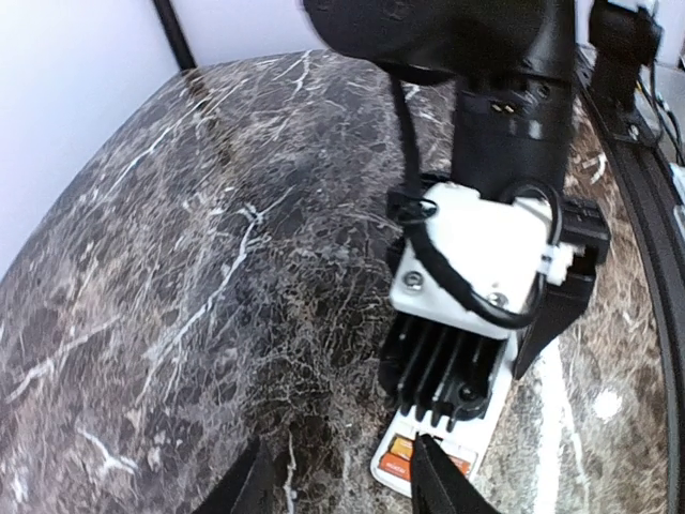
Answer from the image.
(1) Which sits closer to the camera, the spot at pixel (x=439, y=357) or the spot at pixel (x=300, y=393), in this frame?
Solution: Pretty sure it's the spot at pixel (x=439, y=357).
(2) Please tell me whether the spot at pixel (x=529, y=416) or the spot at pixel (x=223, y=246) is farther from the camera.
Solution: The spot at pixel (x=223, y=246) is deeper.
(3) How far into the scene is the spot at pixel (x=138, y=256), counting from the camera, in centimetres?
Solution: Roughly 32.2 centimeters from the viewpoint.
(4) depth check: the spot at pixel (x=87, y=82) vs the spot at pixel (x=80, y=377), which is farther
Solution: The more distant is the spot at pixel (x=87, y=82).
